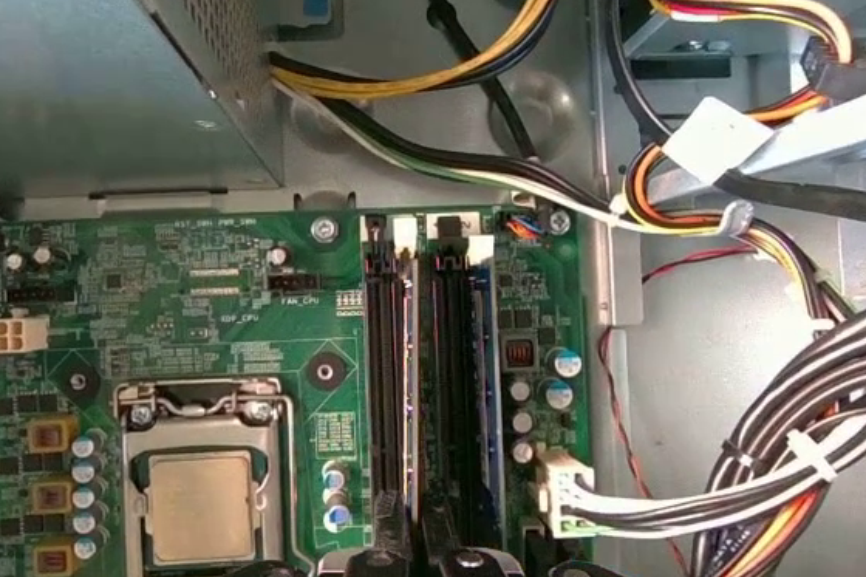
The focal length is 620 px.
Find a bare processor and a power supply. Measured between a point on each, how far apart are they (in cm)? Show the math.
Bare processor: pixel (198, 506), depth ≈ 18.1 cm
Power supply: pixel (68, 50), depth ≈ 8.3 cm
Offset across the image ≈ 10.0 cm
Depth offset = 18.1 - 8.3 = 9.8 cm
Straight-line distance = sqrt(offset across the image^2 + depth offset^2) = sqrt(10.0^2 + 9.8^2) = 14.0 cm
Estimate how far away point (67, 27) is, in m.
0.076
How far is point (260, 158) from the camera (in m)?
0.158
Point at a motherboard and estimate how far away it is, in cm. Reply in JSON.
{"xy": [192, 297], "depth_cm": 18.8}
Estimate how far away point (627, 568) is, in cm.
20.1
